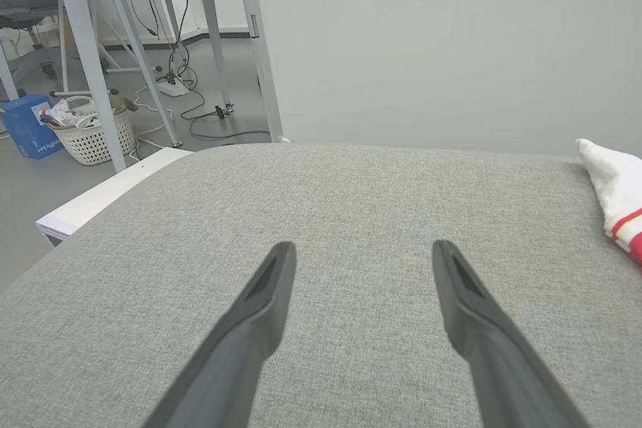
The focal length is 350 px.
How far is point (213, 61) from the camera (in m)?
2.219
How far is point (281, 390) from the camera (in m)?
0.164
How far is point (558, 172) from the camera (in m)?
0.305
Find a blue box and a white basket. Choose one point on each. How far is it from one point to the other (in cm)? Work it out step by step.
Blue box: at (37, 142), depth: about 123.0 cm
White basket: at (84, 143), depth: about 112.5 cm
Offset in the image plane: about 27.2 cm
Depth offset = 123.0 - 112.5 = 10.5 cm
Straight-line distance = sqrt(offset in the image plane^2 + depth offset^2) = sqrt(27.2^2 + 10.5^2) = 29.2 cm
